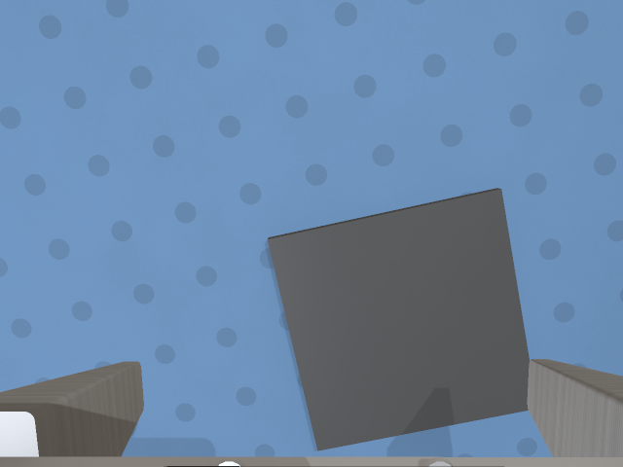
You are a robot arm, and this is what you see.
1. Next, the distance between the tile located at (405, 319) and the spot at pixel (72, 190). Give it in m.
Approx. 0.129 m.
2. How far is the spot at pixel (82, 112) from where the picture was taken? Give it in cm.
Approx. 18.4 cm.
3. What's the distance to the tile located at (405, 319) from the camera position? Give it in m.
Approx. 0.190 m.
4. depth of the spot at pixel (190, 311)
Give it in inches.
Approx. 7.7 in.
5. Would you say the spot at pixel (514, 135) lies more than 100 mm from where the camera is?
Yes.
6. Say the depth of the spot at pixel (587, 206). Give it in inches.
Approx. 7.3 in.
